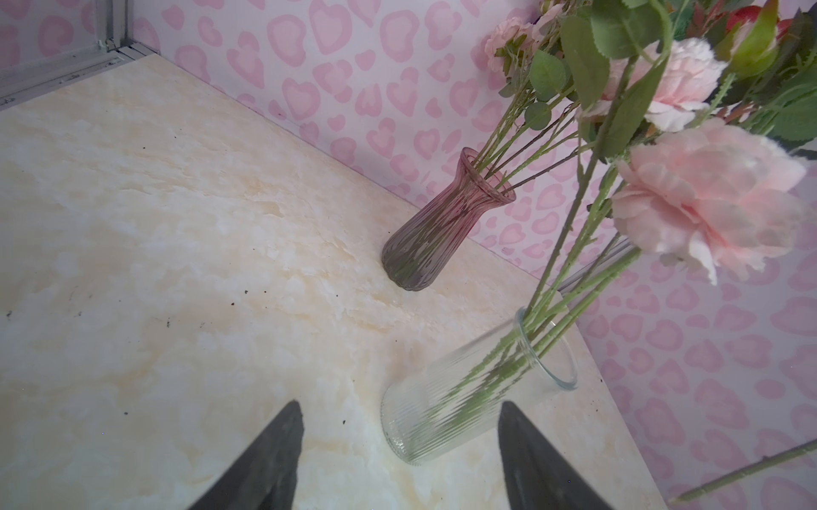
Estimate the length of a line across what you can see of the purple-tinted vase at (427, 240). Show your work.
Real size ~ 20.9 cm
Edge pixels: (392, 279), (485, 178)
Apparent size = sqrt((485 - 392)**2 + (279 - 178)**2) = 137 px
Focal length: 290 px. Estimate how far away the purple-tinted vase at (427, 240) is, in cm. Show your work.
Depth = focal length * real size / apparent size = 290 * 20.9 / 137 = 44.2 cm
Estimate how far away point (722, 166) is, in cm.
12.0
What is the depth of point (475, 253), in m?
0.72
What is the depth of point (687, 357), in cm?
64.5
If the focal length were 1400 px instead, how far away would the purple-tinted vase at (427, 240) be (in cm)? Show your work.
Depth = focal length * real size / apparent size = 1400 * 20.9 / 137 = 213.6 cm
